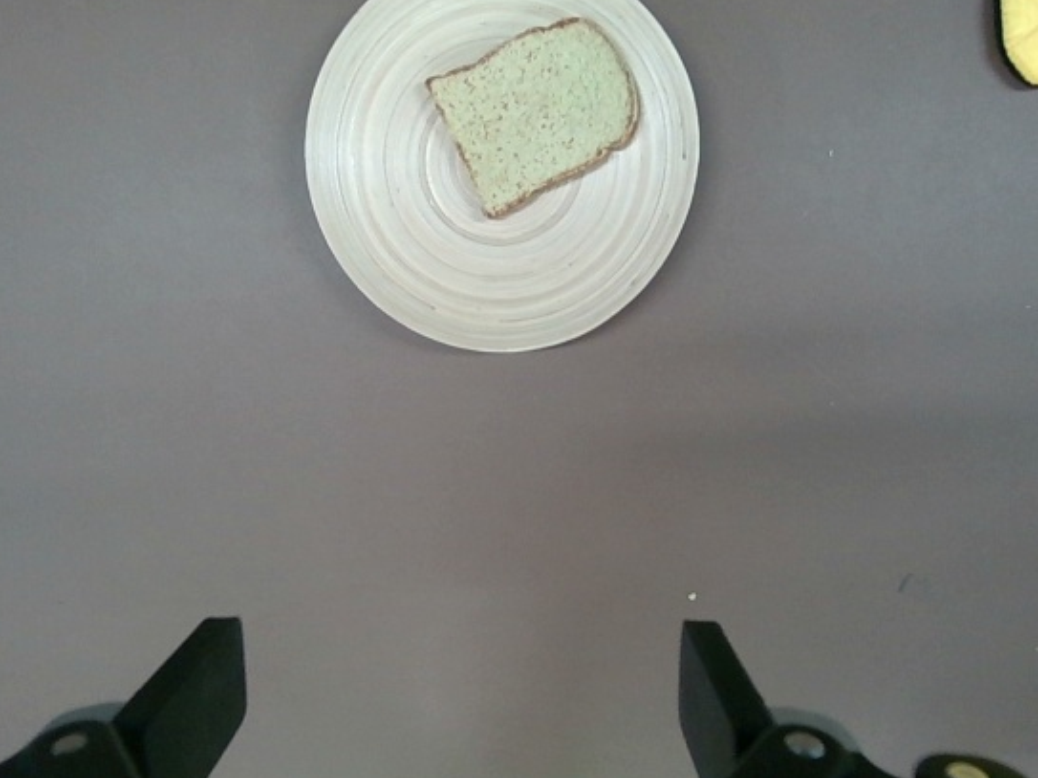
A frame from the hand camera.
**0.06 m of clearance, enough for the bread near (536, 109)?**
no

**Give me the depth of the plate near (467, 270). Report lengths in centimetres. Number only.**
61

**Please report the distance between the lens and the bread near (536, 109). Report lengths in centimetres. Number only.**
57

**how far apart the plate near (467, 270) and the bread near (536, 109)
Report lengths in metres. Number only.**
0.14

